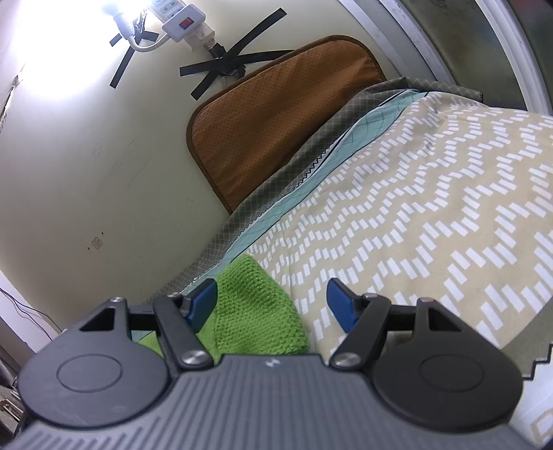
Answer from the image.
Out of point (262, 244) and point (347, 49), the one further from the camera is point (347, 49).
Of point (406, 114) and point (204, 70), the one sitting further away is point (204, 70).
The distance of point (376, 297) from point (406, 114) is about 9.7 inches.
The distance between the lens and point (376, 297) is 3.6 inches.
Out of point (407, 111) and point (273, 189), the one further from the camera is point (273, 189).
